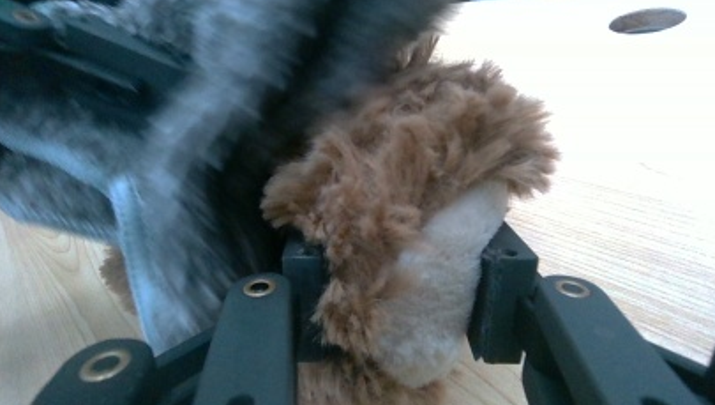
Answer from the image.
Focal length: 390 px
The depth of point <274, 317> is 2.5 inches.
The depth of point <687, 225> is 6.5 inches.
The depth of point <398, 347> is 3.1 inches.
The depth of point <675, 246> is 6.2 inches.
